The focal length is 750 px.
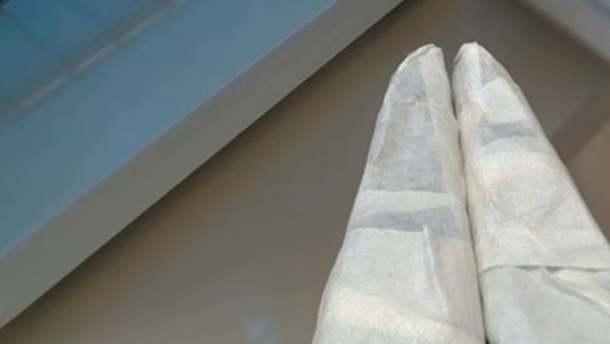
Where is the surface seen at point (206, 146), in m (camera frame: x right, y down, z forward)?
(-0.048, -0.014, 0.391)

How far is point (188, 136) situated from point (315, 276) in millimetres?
91

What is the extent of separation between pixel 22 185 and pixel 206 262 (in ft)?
0.298

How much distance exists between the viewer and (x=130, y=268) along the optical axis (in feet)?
1.244

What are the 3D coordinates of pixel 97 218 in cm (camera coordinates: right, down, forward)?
(-9.4, 2.1, 36.1)

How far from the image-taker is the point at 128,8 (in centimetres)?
42.0

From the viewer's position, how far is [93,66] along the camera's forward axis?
397 mm

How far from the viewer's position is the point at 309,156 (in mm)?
408

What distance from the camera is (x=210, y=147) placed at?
1.288ft

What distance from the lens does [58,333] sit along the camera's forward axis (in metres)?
0.363

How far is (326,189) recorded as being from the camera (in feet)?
1.292

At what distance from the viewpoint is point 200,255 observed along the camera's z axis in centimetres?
37.8

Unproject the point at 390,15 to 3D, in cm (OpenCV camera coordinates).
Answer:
(5.5, -9.9, 46.5)

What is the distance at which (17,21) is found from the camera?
1.388 ft
